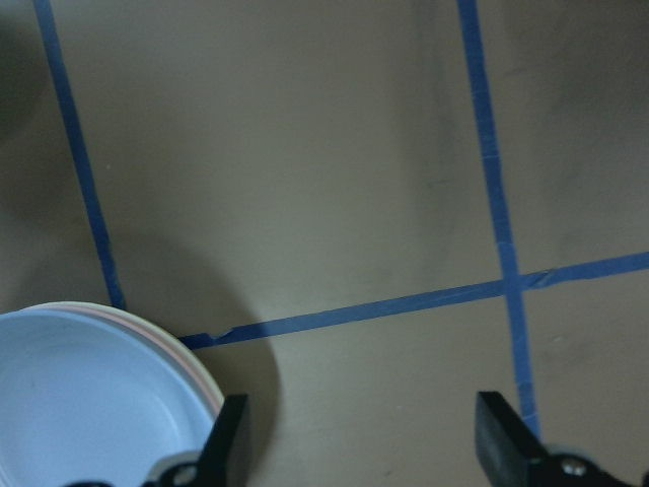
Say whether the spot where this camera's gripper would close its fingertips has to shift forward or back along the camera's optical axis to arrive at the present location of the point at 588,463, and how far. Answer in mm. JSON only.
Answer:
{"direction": "back", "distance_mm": 54}

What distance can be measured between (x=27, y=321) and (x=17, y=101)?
5.35 inches

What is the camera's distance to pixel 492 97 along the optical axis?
0.266m

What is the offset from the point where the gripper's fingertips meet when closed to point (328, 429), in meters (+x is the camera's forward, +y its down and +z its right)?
(0.144, 0.063, -0.012)

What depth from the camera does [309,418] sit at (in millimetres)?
304

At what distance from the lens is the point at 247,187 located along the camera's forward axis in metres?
0.286

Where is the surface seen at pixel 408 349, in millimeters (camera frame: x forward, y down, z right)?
(292, 68, 48)

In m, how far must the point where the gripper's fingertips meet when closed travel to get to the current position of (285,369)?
0.148

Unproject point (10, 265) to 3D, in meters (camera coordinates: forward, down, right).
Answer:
(0.307, 0.017, -0.211)

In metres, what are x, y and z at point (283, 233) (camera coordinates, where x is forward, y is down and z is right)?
(0.288, -0.004, -0.029)

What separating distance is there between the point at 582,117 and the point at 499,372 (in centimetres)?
15.8

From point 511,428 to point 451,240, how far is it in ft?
0.534

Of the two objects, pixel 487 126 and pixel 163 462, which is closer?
pixel 487 126

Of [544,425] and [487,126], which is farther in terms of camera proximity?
[544,425]

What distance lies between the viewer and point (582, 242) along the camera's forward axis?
0.896ft

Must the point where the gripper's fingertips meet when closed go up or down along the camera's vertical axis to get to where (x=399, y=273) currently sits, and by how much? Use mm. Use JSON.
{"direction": "up", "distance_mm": 40}

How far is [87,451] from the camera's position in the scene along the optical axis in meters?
0.314

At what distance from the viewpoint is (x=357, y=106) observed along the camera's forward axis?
27.3 cm

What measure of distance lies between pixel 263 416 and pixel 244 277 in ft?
0.306

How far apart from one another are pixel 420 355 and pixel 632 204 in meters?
0.151

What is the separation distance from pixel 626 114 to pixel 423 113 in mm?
112

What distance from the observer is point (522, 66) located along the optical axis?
26.2 cm

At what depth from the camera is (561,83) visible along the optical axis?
0.857ft

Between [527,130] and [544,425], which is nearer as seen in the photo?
[527,130]

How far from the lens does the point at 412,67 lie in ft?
0.876
